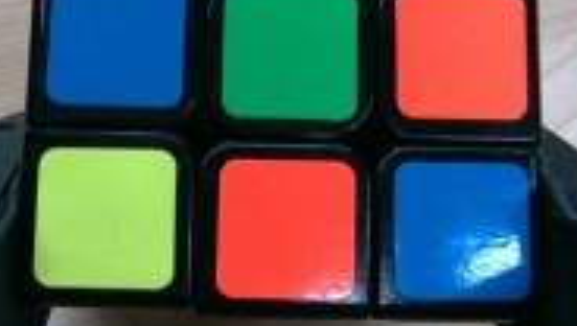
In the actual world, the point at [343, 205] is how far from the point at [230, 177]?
12 millimeters.
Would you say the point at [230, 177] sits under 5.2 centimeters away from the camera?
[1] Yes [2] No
2
